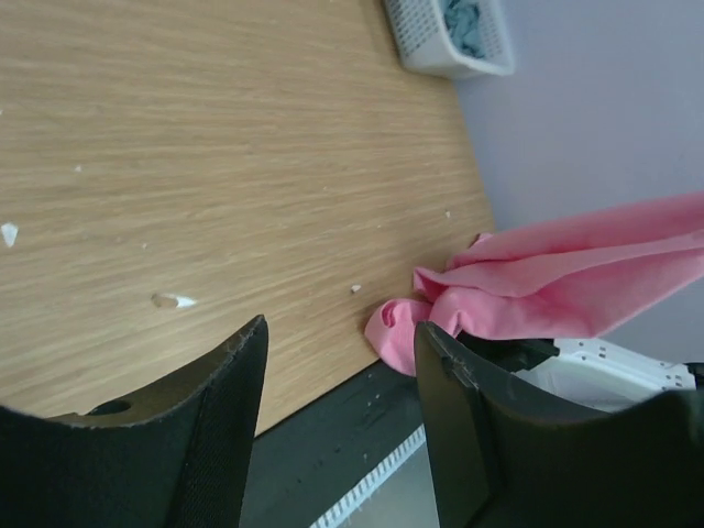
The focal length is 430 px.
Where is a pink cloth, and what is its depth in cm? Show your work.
Location: (580, 294)
Opposite edges: (526, 227), (550, 337)
Apparent size = sqrt((550 - 526)^2 + (337 - 227)^2) = 113 px
Real size: about 14.1 cm
Depth = focal length * real size / apparent size = 430 * 14.1 / 113 = 53.7 cm
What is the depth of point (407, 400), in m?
0.56
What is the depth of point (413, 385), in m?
0.57
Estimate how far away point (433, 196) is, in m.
0.71
